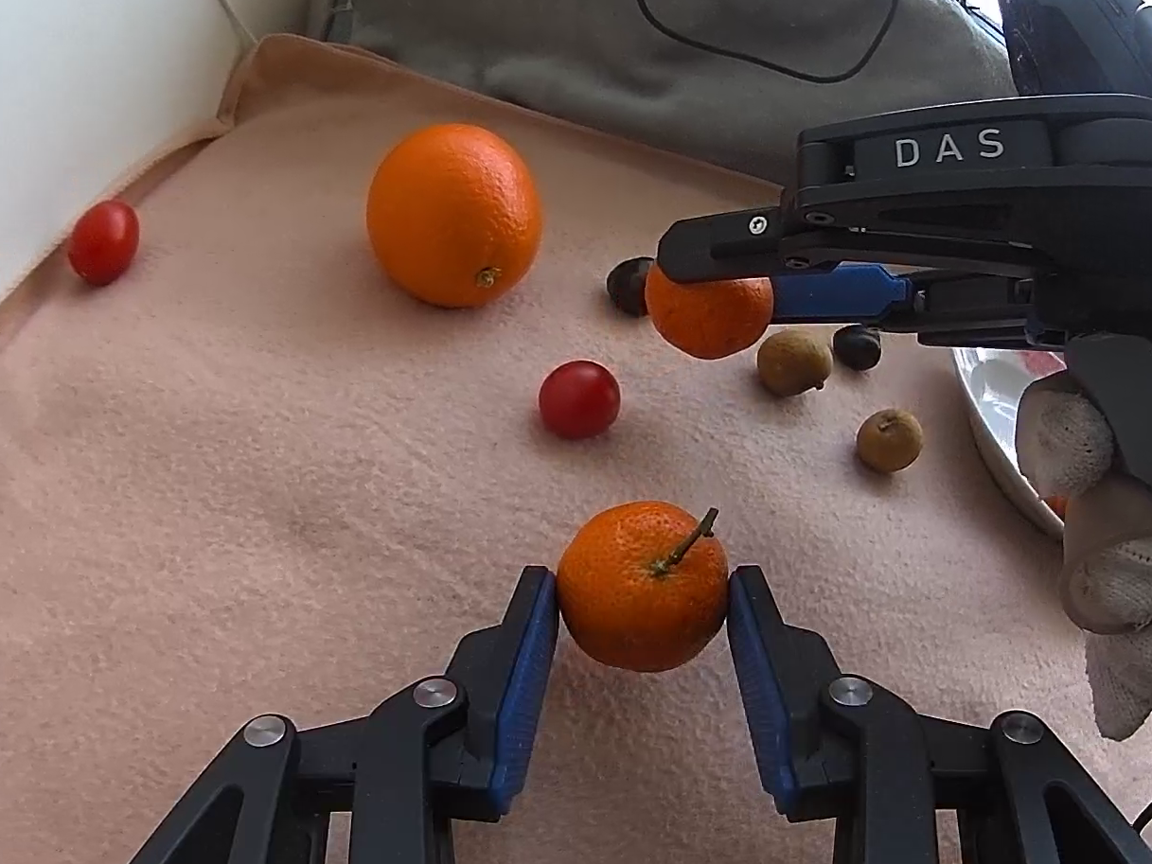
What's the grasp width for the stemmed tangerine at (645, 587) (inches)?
Looks like 1.3 in.

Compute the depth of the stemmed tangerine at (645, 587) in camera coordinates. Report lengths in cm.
The stemmed tangerine at (645, 587) sits about 10.7 cm away.

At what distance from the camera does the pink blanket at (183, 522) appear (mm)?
Roughly 112 mm from the viewpoint.

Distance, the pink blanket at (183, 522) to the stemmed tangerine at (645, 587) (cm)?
Around 11.6 cm, point to point.

